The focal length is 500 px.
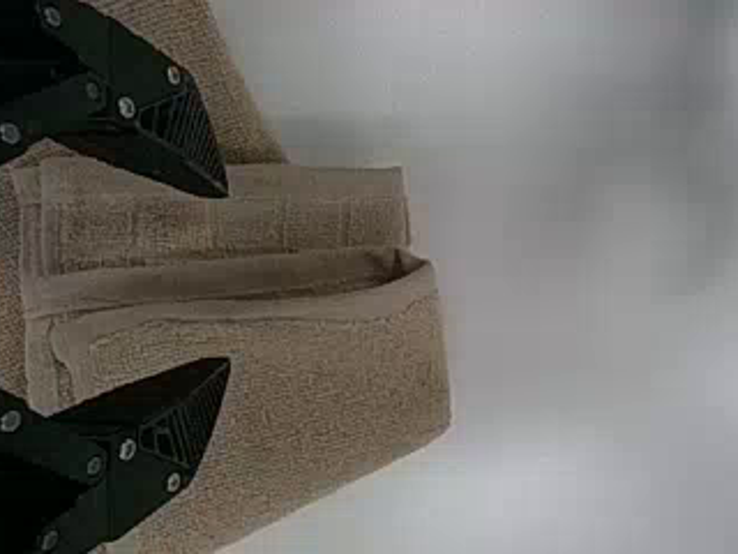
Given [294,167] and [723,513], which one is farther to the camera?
[723,513]

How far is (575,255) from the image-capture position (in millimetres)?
311

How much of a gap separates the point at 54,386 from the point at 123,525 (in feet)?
0.407

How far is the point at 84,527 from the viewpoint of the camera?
4.61 inches

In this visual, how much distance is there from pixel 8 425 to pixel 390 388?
16.7 centimetres

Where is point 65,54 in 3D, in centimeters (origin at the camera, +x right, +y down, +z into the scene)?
(-7.0, -5.2, 12.1)

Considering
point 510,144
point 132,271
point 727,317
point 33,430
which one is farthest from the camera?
point 727,317

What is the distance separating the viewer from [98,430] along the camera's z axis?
0.429 feet

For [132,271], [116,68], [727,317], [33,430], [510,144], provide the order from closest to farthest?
1. [33,430]
2. [116,68]
3. [132,271]
4. [510,144]
5. [727,317]

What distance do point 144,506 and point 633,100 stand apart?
1.103ft

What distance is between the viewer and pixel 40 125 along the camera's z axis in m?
0.116

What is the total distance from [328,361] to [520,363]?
0.448ft

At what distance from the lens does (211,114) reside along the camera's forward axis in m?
0.235

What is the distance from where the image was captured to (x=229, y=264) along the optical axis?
0.238 meters

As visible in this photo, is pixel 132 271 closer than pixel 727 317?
Yes

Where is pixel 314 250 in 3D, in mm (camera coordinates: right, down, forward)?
(-25, -13, 243)

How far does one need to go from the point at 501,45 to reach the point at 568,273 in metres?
0.144

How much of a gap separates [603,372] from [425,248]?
16.2 cm

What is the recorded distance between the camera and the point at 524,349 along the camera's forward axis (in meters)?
0.309

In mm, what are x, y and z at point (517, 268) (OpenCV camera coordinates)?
(91, -5, 300)

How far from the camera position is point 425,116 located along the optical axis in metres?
0.269

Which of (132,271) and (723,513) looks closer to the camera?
(132,271)

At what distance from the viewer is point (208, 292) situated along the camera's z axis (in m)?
0.241
